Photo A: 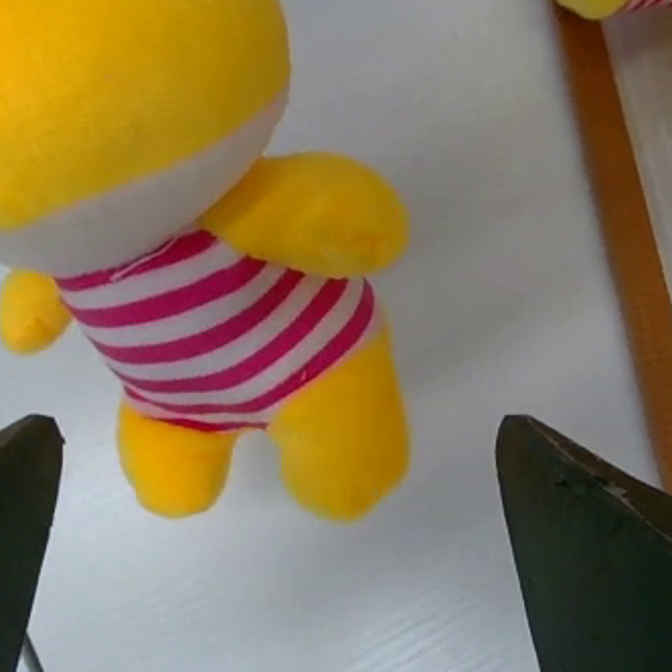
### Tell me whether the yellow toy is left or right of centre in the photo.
Left

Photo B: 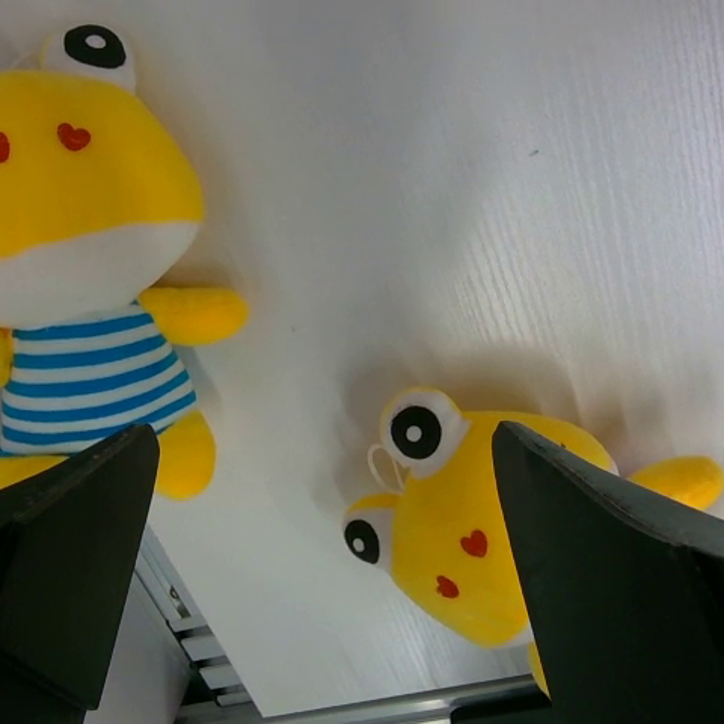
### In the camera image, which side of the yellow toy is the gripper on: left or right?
Right

